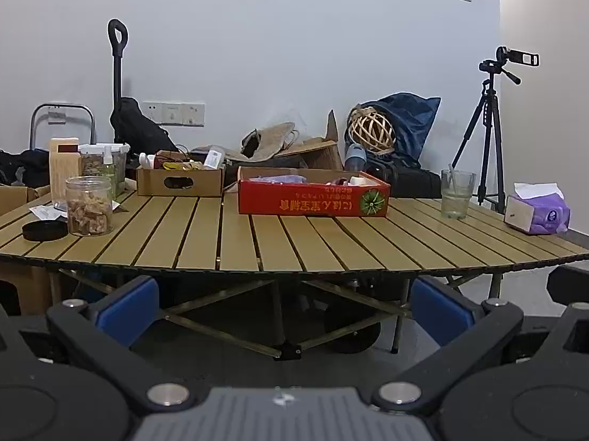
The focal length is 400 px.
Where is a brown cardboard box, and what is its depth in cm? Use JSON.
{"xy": [152, 183], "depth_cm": 94.4}
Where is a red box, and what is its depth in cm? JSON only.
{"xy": [317, 197], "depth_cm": 82.3}
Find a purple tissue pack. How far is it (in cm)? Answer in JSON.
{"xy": [542, 214], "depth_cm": 71.2}
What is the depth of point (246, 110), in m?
1.56
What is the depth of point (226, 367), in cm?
103.5
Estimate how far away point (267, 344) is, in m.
0.70
